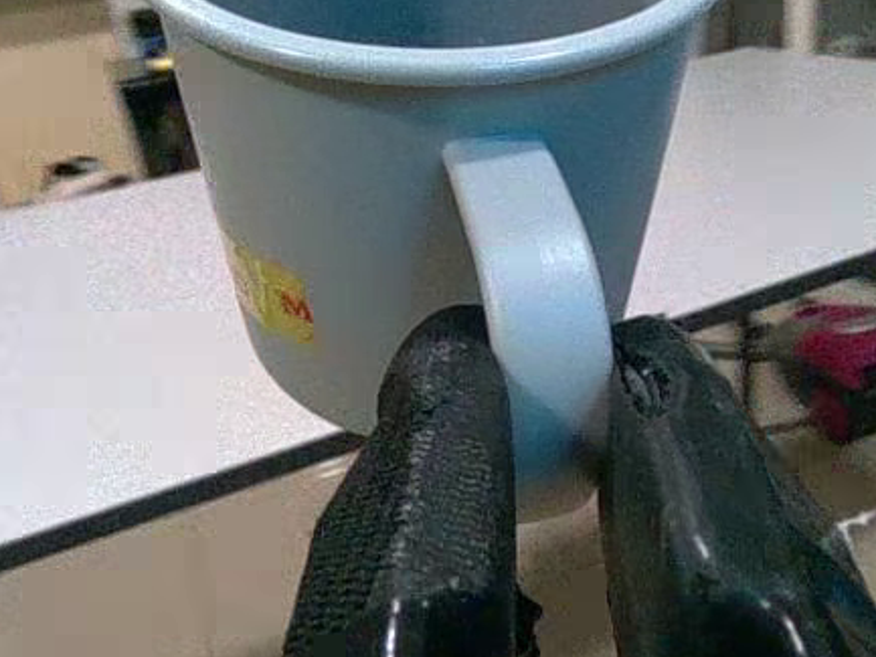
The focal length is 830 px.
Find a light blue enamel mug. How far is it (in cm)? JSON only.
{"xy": [427, 21], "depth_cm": 15.2}
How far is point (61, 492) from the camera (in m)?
0.387
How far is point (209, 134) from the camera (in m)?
0.107
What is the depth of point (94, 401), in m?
0.465
